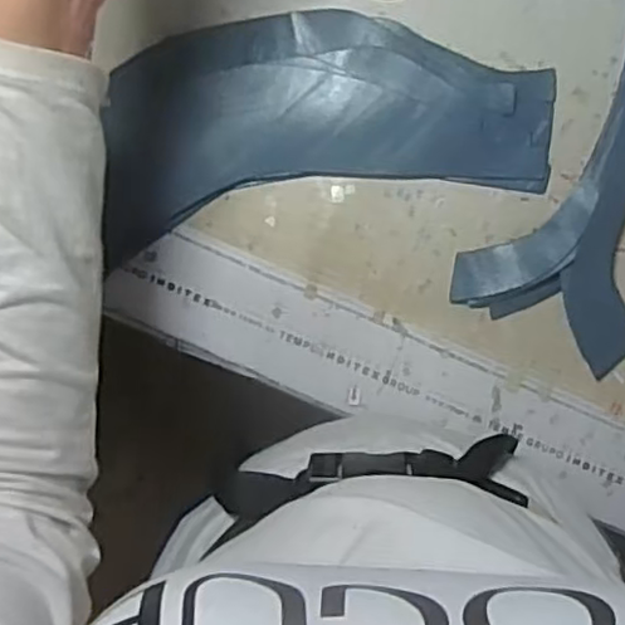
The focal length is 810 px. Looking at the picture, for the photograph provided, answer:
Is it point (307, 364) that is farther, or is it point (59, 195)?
point (307, 364)

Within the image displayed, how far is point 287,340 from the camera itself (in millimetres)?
506

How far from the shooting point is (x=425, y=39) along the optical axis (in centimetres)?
48.6

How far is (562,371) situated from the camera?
19.09 inches

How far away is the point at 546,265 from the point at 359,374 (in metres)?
0.131

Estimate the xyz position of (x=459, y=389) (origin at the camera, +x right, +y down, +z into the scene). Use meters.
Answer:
(0.091, 0.048, 0.493)

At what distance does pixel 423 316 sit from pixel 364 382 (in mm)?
55

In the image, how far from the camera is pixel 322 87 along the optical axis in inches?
19.00

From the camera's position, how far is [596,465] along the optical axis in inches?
19.12

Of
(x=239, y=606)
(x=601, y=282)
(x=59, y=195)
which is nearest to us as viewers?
(x=239, y=606)

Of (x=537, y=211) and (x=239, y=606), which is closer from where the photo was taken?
(x=239, y=606)

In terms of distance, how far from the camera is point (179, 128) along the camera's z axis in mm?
497

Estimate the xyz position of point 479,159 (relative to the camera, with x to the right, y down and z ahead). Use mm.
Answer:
(100, -90, 481)

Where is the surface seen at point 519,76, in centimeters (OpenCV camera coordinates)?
(12.3, -13.8, 48.2)

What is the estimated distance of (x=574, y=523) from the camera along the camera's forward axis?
0.427m

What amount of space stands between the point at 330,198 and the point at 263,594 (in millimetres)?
299

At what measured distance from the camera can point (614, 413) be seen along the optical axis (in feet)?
1.586

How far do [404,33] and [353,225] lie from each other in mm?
113

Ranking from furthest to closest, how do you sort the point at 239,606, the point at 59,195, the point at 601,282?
the point at 601,282 → the point at 59,195 → the point at 239,606

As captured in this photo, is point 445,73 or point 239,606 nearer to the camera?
point 239,606

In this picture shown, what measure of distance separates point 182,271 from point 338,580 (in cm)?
29.3

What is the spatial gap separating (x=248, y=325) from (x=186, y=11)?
0.184 meters

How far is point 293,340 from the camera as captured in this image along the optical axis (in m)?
0.506
